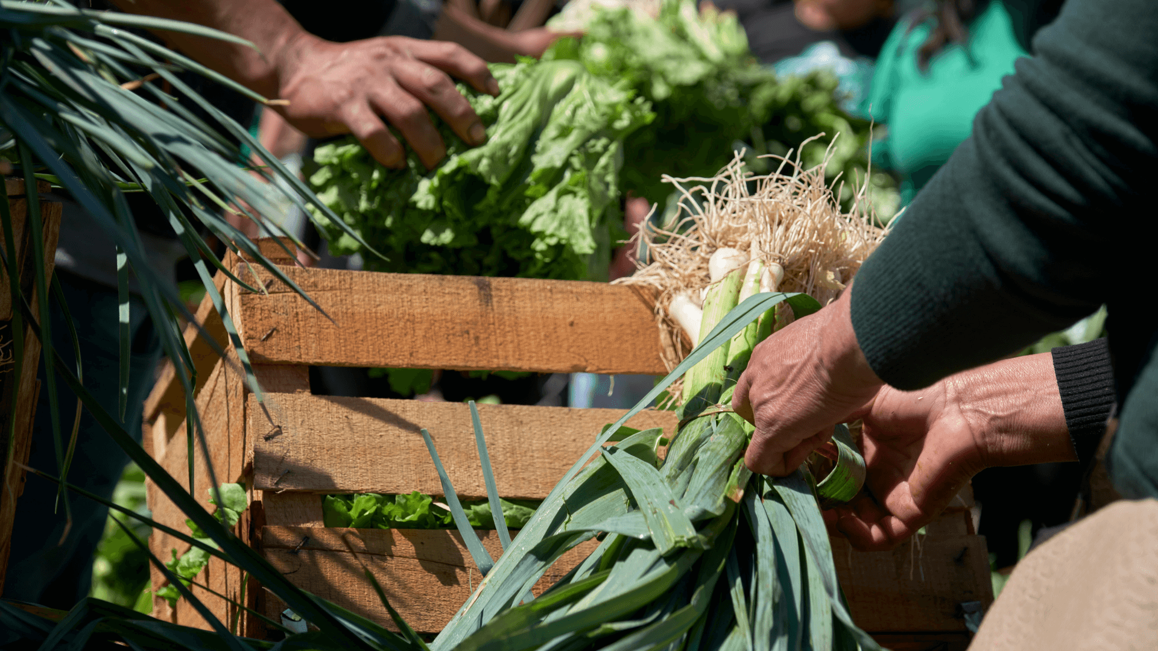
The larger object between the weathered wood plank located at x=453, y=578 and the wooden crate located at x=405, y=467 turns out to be the wooden crate.
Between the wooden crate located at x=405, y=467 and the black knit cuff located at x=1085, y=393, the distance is 16.1 inches.
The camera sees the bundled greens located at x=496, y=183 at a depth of 32.8 inches.
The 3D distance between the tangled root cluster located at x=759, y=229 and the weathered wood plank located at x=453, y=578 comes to 12.0 inches.
